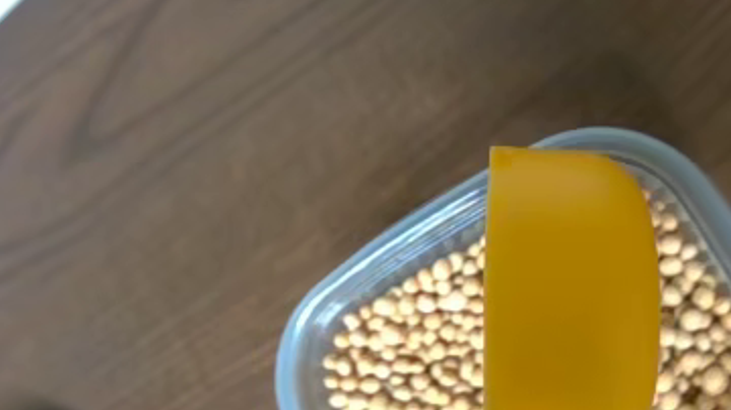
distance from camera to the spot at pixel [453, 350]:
23.0 centimeters
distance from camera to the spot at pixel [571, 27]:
27.1 centimeters
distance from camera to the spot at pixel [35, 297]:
40.0 centimeters
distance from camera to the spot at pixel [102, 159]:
38.9 centimeters
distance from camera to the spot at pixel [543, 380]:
10.2 centimeters
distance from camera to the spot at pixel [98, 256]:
38.1 centimeters
